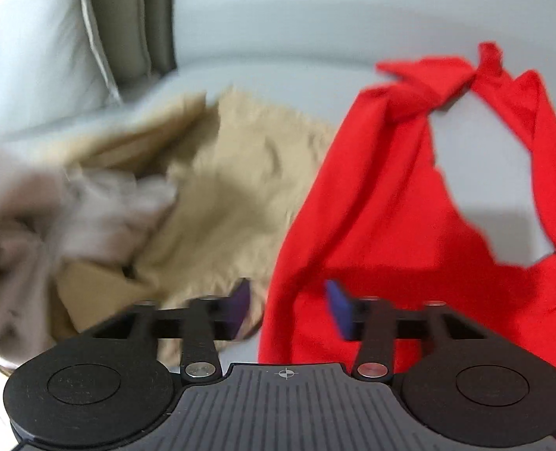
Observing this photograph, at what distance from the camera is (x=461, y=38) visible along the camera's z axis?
32.6cm

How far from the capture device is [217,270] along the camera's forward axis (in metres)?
0.209

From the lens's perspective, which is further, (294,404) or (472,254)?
(472,254)

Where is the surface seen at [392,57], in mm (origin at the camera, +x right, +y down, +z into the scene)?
(183, -274, 393)

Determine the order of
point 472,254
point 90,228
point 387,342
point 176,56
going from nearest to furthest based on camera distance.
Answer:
point 387,342 < point 90,228 < point 472,254 < point 176,56

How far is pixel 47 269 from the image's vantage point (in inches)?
5.95

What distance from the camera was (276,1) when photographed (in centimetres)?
39.7

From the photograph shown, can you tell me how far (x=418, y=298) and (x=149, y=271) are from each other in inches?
7.78

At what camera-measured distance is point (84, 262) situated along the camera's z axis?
6.35 inches

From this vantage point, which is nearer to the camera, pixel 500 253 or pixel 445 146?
pixel 500 253

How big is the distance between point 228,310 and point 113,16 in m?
0.611

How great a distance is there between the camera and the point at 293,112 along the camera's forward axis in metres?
0.343

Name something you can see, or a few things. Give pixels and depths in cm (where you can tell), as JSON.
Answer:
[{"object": "tan garment", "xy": [225, 188], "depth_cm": 27.1}, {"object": "pale pillow", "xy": [29, 51]}, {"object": "pale grey sofa seat", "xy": [284, 32], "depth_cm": 42.9}, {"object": "grey-brown garment", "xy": [49, 215], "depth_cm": 16.1}]

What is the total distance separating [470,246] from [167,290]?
24.0 cm

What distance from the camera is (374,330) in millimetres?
79

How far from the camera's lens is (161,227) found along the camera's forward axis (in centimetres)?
22.8

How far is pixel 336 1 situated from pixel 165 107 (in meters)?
0.322

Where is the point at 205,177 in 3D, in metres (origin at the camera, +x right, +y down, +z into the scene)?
(-0.070, -0.046, 0.276)
